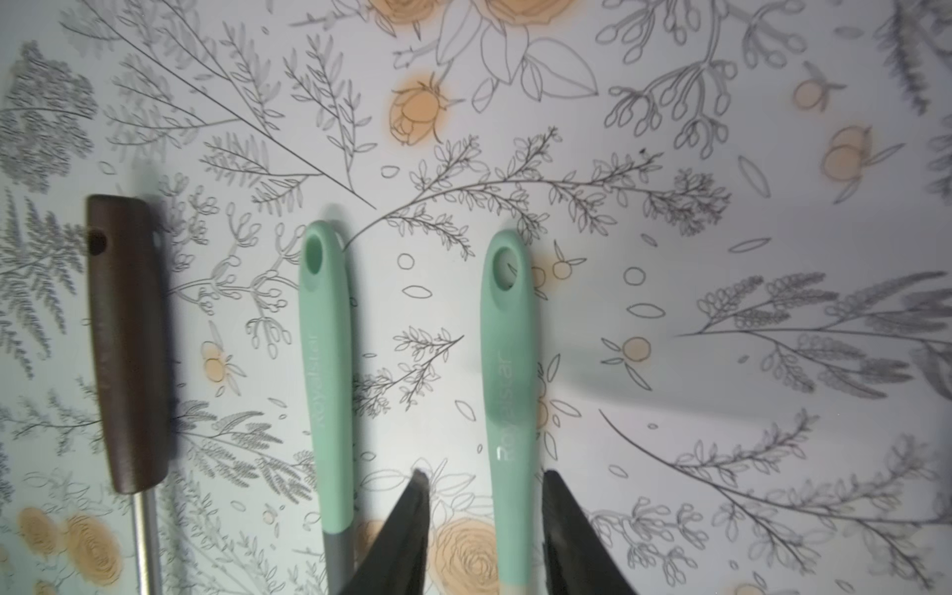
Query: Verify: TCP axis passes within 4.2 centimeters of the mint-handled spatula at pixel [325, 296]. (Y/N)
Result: N.
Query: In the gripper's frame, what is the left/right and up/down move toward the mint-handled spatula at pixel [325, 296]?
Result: 5.8 centimeters to the left, 3.5 centimeters up.
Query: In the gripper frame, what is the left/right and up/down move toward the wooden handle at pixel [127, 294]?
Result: 14.5 centimeters to the left, 2.9 centimeters up.
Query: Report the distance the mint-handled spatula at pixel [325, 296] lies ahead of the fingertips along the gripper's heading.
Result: About 4.7 centimeters.
